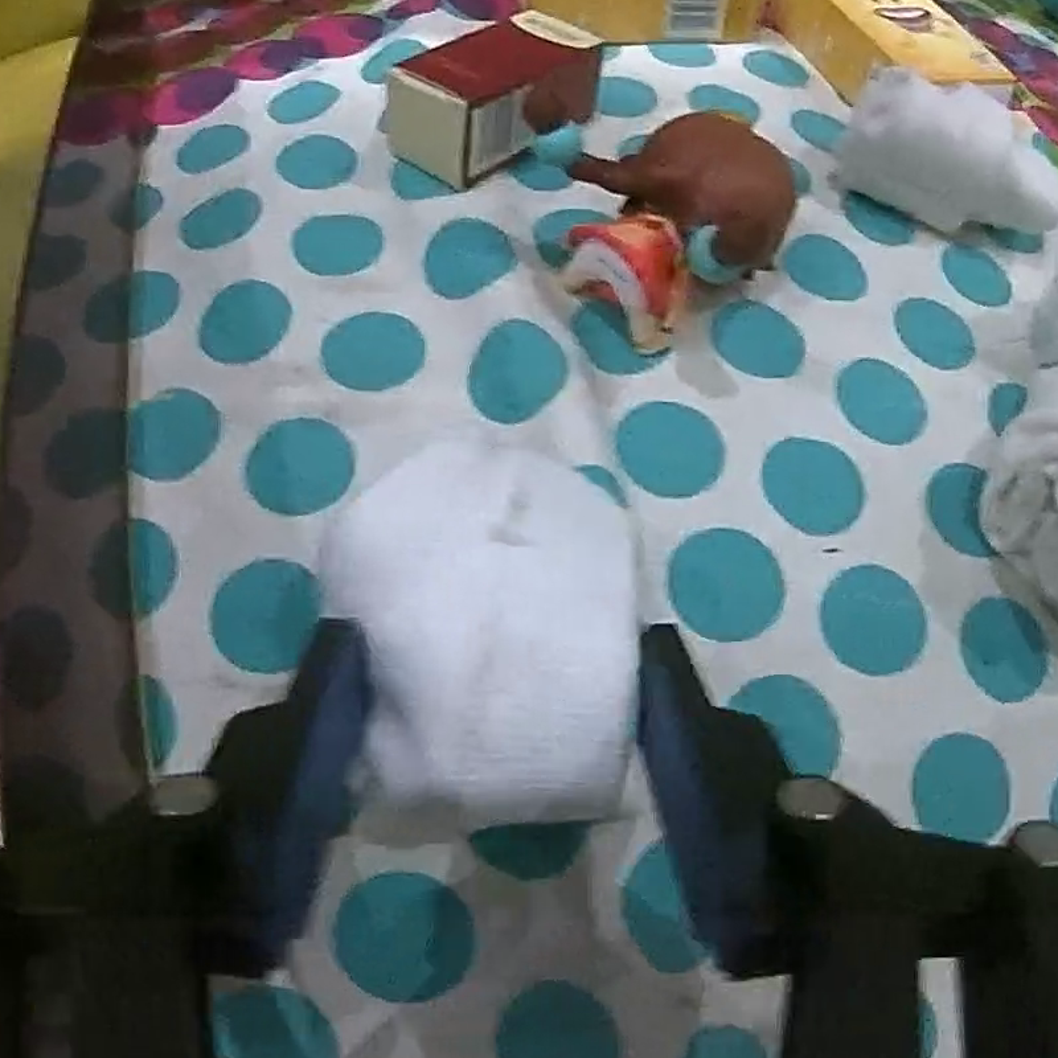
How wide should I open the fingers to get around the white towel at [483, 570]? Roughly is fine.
approx. 4 cm
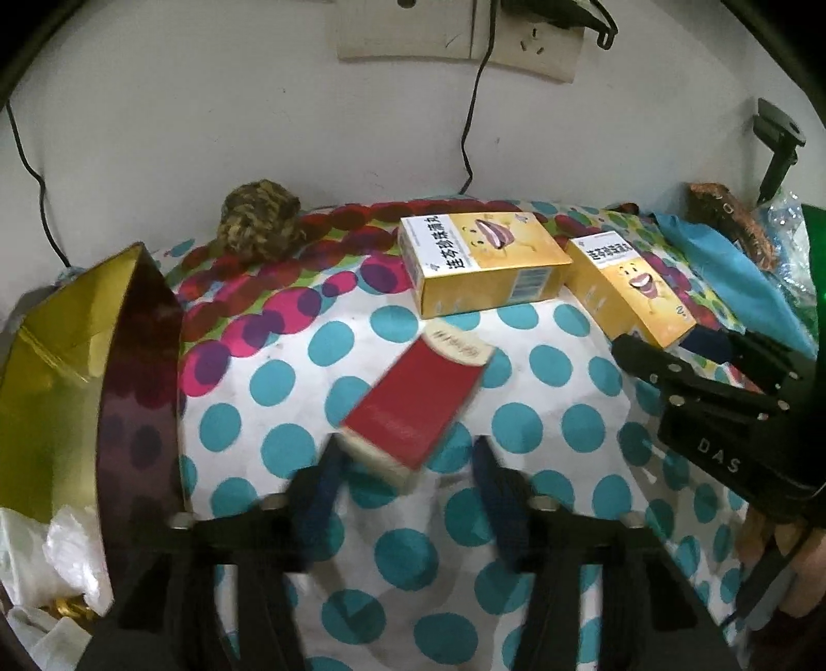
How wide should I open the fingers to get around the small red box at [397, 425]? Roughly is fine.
approx. 3 cm
